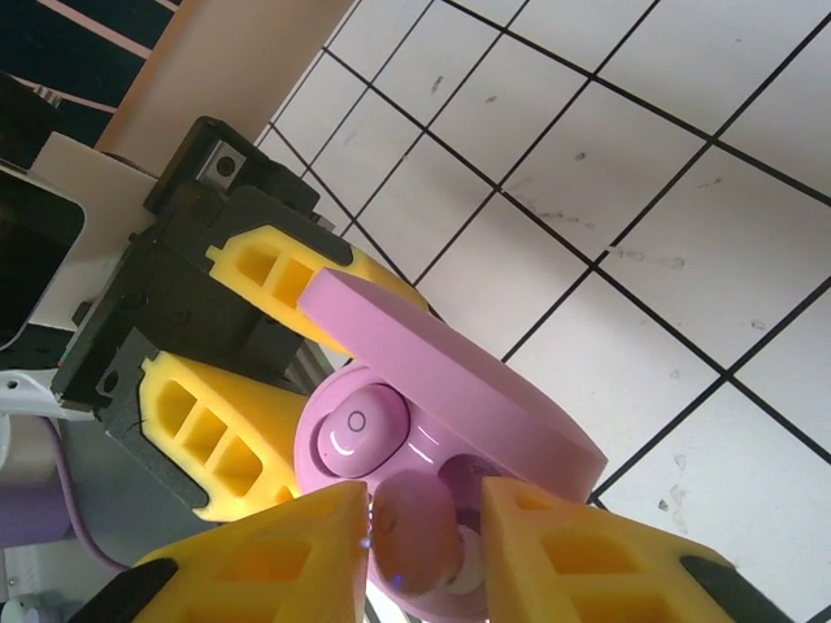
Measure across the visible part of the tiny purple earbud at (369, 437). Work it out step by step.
Physical span ~ 1.5 cm
Endpoints: (338, 406), (389, 457)
Span in the image = sqrt((389 - 338)**2 + (457 - 406)**2) = 72 px
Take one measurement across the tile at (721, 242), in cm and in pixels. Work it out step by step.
Physical span ~ 9.3 cm
Endpoints: (669, 193), (790, 308)
Span in the image = sqrt((790 - 669)**2 + (308 - 193)**2) = 167 px
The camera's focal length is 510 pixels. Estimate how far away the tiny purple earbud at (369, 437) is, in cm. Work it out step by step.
Depth = focal length * physical span / span in the image = 510 * 1.5 / 72 = 10.6 cm
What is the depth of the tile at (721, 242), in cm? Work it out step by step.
Depth = focal length * physical span / span in the image = 510 * 9.3 / 167 = 28.4 cm
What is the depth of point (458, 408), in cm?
7.8
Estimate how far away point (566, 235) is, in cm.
34.3
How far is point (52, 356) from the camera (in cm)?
15.1
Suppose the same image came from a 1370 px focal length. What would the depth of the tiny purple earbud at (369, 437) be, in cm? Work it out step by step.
Depth = focal length * physical span / span in the image = 1370 * 1.5 / 72 = 28.5 cm
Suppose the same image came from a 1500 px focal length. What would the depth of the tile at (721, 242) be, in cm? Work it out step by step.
Depth = focal length * physical span / span in the image = 1500 * 9.3 / 167 = 83.5 cm
